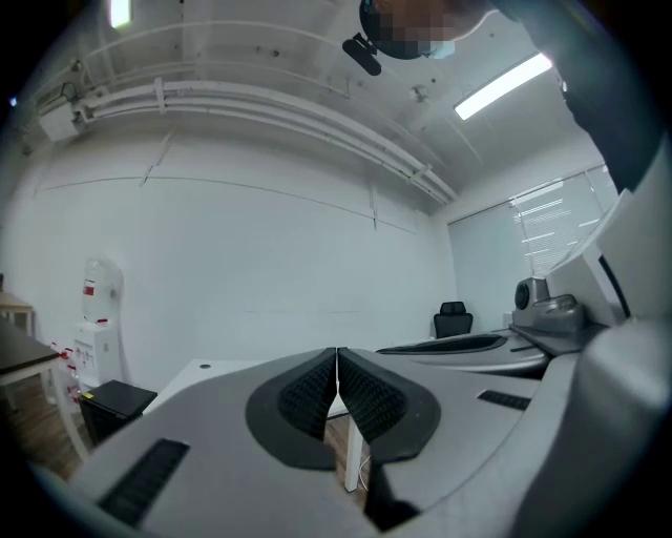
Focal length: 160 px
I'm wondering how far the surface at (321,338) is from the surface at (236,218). 122 cm
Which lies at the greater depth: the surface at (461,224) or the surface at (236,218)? the surface at (461,224)
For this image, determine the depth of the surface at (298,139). 154 cm
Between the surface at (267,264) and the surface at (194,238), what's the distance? 62 cm
